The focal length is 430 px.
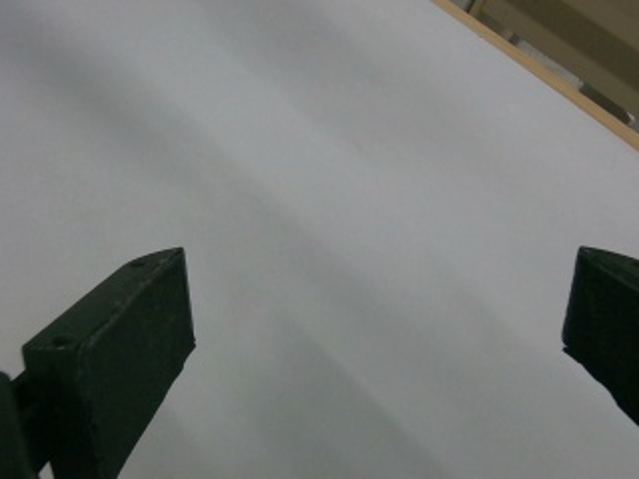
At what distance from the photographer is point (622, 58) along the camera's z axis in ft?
3.608

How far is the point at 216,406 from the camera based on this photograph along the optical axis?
128 mm

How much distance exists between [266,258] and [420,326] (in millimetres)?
64

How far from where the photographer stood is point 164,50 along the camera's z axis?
8.66 inches

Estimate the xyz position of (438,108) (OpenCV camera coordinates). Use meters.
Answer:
(0.074, -0.081, 0.265)

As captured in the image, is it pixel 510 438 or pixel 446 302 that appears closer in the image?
pixel 510 438

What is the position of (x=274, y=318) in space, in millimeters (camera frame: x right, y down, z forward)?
(-15, 27, 150)

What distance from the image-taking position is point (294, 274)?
0.533 ft

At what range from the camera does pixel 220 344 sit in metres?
0.139

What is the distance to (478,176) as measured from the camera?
0.235 m

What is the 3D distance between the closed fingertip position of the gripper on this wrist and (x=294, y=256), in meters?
0.061

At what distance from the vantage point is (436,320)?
0.552ft

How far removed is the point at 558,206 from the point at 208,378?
0.210 m

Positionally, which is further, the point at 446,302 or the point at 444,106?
the point at 444,106

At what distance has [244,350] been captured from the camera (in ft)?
0.460

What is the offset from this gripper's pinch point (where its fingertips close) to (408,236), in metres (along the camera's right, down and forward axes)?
(0.025, -0.010, 0.080)

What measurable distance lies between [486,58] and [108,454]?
1.172 feet

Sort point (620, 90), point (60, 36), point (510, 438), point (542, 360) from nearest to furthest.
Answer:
point (510, 438) → point (542, 360) → point (60, 36) → point (620, 90)

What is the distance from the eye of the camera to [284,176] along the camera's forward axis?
192 mm

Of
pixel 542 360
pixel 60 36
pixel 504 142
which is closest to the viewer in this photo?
pixel 542 360

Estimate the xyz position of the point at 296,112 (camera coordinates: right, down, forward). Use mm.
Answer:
(-11, -65, 221)

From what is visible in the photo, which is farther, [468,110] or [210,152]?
[468,110]

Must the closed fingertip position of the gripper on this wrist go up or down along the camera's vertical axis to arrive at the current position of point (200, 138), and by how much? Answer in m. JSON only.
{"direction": "up", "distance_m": 0.052}

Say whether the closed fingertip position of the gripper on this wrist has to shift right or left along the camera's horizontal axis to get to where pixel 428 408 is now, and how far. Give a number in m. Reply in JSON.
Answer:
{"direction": "right", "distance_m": 0.023}

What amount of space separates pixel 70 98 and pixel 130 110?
0.023 m

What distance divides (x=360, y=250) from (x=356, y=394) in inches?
2.34

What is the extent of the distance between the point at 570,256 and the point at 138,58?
9.28 inches
